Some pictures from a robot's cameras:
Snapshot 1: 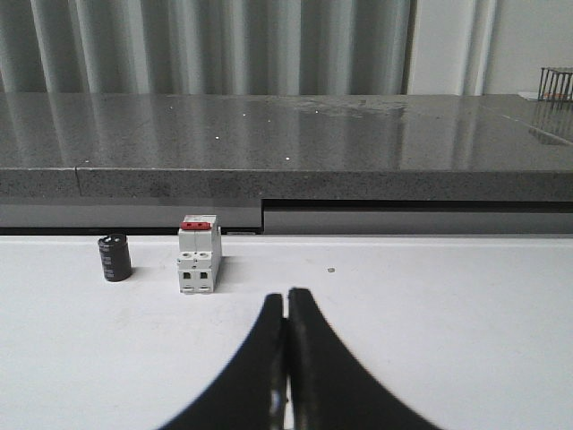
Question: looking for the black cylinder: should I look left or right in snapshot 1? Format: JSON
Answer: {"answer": "left"}

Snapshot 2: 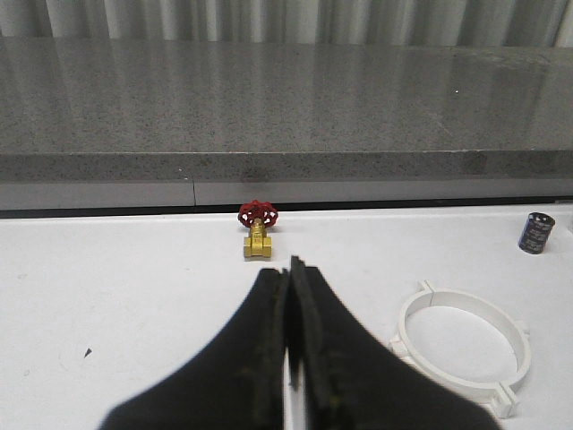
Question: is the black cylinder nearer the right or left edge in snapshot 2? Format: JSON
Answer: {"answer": "right"}

